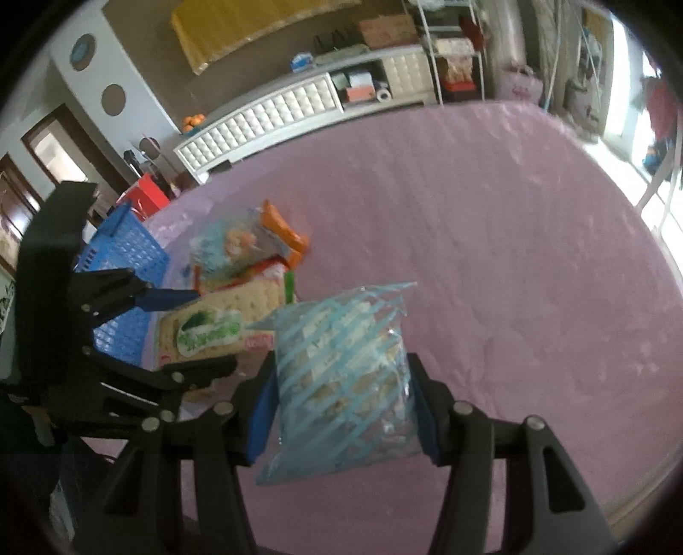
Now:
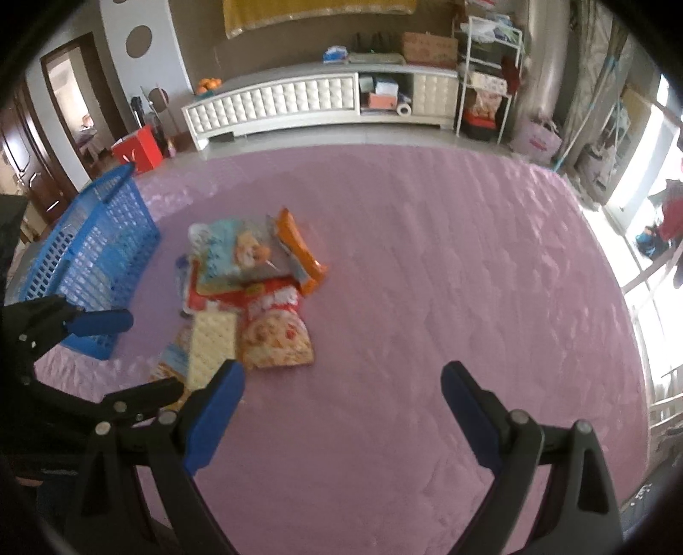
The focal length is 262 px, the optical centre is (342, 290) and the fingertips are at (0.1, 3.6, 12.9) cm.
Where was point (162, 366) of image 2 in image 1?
[180, 357]
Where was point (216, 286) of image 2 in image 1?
[217, 281]
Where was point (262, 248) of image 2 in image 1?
[246, 236]
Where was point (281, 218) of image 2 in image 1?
[263, 208]
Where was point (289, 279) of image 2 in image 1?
[276, 258]
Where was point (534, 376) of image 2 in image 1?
[542, 293]
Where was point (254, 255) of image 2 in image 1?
[240, 244]
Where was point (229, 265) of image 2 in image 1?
[221, 258]
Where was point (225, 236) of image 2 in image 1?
[215, 236]
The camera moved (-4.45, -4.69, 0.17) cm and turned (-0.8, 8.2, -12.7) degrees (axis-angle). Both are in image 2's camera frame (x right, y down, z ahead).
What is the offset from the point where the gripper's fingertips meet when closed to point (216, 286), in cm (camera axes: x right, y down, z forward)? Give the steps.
Same point in image 1: (217, 281)
Lens distortion: too large to triangulate
Depth by eye ≈ 24.1 cm
Right of the camera ≈ -12.7 cm
Down from the camera ≈ -0.4 cm
From the fingertips = (right, down, depth) − fingertips = (-12.7, -0.4, 24.1) − (0.1, 3.6, 12.9) = (-12.8, -4.0, 11.2) cm
Between the fingers? no
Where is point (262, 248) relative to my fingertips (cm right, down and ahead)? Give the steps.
Same point in image 1: (246, 236)
Lens distortion: small
Corrected for the turn = (246, 236) rotated by (0.8, -8.2, 12.7) degrees = (217, 203)
Shift in x = 217 − 262 = -45 px
Pixels from centre = 217 − 342 = -125 px
Depth = (focal length × move right − pixels from centre × move ahead) ÷ shift = (262 × (-4.45) − (-125) × 0.17) ÷ (-45) = (-1165.9 − (-21.25)) ÷ (-45) = -1144.65 ÷ (-45) = 25.4 cm
Right of the camera ≈ -8.1 cm
Down from the camera ≈ -4.3 cm
From the fingertips = (right, down, depth) − fingertips = (-8.1, -4.3, 25.4) − (0.1, 3.6, 12.9) = (-8.2, -7.9, 12.5) cm
Between the fingers? no
